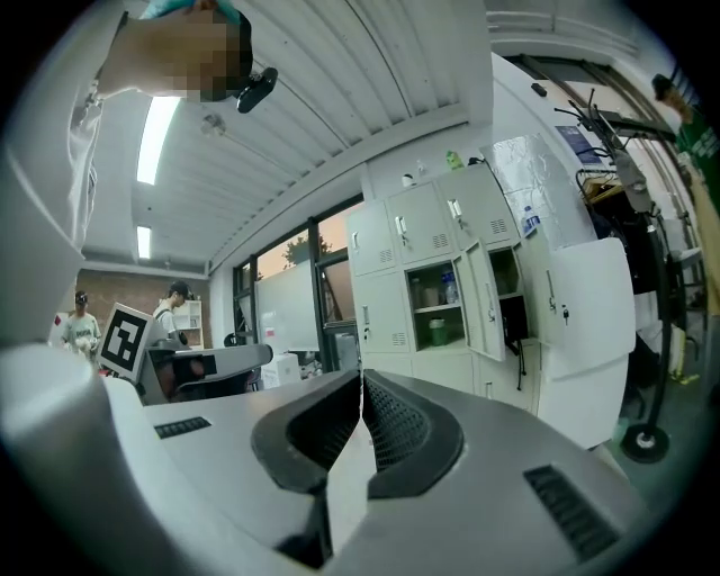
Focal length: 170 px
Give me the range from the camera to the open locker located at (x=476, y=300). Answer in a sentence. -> Seen from the camera, the open locker located at (x=476, y=300) lies at a depth of 0.58 metres.
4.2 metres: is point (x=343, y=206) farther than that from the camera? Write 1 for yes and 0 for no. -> 0
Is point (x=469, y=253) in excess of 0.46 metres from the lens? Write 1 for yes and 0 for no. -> 1
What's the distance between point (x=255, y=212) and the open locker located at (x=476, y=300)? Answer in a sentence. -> The open locker located at (x=476, y=300) lies at a distance from point (x=255, y=212) of about 2.87 metres.
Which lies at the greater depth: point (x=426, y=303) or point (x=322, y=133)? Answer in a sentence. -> When point (x=426, y=303) and point (x=322, y=133) are compared by camera distance, the farther is point (x=322, y=133).
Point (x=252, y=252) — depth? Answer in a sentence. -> From where the picture was taken, point (x=252, y=252) is about 2.90 metres away.
